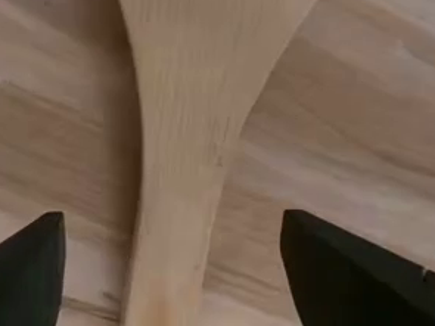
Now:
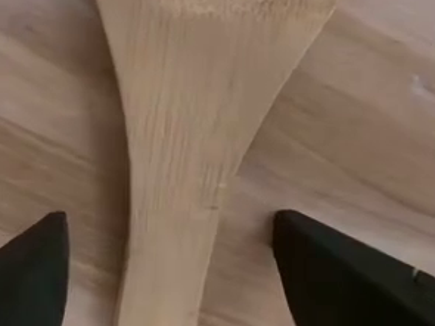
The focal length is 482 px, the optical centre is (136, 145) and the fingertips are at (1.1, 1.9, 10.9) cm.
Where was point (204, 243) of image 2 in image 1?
[209, 202]
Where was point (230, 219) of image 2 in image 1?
[234, 180]
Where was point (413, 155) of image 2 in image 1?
[398, 114]
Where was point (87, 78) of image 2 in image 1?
[99, 49]
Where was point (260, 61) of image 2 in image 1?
[261, 29]
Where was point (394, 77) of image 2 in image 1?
[380, 42]
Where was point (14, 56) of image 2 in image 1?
[31, 29]
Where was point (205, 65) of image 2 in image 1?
[212, 34]
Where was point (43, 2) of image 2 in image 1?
out of view
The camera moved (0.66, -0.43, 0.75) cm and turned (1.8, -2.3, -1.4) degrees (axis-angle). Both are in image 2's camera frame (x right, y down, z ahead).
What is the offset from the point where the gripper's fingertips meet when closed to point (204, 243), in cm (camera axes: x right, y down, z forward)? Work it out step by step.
Same point in image 1: (209, 202)
Lens distortion: small
With the camera's turn undone = (209, 202) rotated by (-1.8, 2.3, 1.4) degrees = (228, 220)
Shift in x = 228 - 204 = 24 px
Pixels from centre = 228 - 136 = 92 px
Depth = (focal length * move right - pixels from centre * move ahead) / shift = (482 * 0.66 - 92 * 0.75) / 24 = (318.12 - 69) / 24 = 249.12 / 24 = 10.4 cm
Right of the camera = (x - centre x) * depth / focal length = (204 - 136) * 10.4 / 482 = 1.5 cm
Down from the camera = (y - centre y) * depth / focal length = (243 - 145) * 10.4 / 482 = 2.1 cm
Offset = (right, down, depth) - fingertips = (1.5, 2.1, 10.4) - (1.1, 1.9, 10.9) = (0.4, 0.2, -0.5) cm
If I closed now, would that point be between the fingertips? yes
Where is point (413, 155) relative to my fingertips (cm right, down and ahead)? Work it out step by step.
Same point in image 1: (398, 114)
Lens distortion: small
With the camera's turn undone = (398, 114) rotated by (-1.8, 2.3, 1.4) degrees = (424, 135)
Shift in y = 135 - 155 = -20 px
Pixels from centre = 135 - 145 = -10 px
Depth = (focal length * move down - pixels from centre * move ahead) / shift = (482 * (-0.43) - (-10) * 0.75) / (-20) = (-207.26 - (-7.5)) / (-20) = -199.76 / (-20) = 10.0 cm
Right of the camera = (x - centre x) * depth / focal length = (413 - 136) * 10.0 / 482 = 5.7 cm
Down from the camera = (y - centre y) * depth / focal length = (155 - 145) * 10.0 / 482 = 0.2 cm
Offset = (right, down, depth) - fingertips = (5.7, 0.2, 10.0) - (1.1, 1.9, 10.9) = (4.6, -1.7, -0.9) cm
If I closed now, would that point be between the fingertips? no
